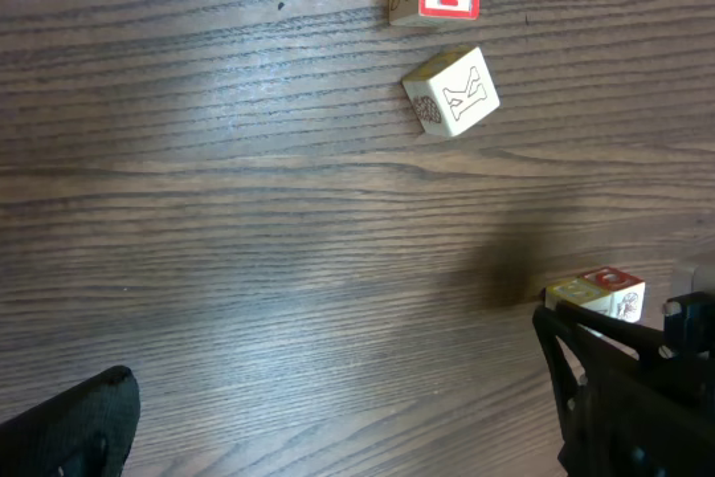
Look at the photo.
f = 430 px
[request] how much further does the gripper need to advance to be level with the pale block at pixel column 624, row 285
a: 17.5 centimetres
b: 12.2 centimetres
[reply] a
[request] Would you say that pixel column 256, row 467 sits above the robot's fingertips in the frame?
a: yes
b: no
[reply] b
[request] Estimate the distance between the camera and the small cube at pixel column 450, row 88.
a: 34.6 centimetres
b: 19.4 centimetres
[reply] b
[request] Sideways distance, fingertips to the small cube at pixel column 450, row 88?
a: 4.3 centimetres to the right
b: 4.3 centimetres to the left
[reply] a
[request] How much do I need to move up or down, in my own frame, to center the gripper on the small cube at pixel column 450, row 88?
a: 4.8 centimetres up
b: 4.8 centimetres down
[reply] a
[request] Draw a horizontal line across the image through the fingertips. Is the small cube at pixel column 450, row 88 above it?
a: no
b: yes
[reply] b
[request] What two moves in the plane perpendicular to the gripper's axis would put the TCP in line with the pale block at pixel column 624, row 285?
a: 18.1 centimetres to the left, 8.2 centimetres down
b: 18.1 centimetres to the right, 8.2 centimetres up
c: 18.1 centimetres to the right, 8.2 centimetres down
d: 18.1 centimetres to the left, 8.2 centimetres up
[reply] c
